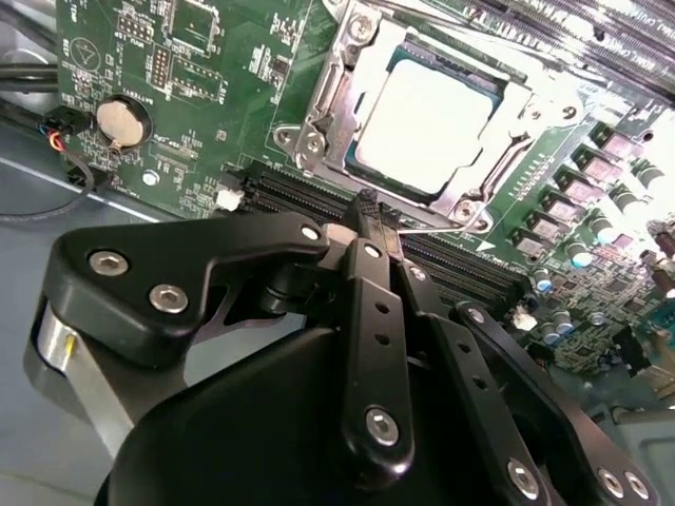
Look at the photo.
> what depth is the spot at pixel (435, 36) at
14.1 cm
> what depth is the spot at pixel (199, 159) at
18.6 cm
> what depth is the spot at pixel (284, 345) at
8.1 cm
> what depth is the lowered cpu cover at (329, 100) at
15.7 cm
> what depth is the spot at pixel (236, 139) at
17.8 cm
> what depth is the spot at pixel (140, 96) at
17.2 cm
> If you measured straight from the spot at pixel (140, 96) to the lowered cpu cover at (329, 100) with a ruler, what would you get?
8.0 cm
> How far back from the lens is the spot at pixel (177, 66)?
16.3 cm
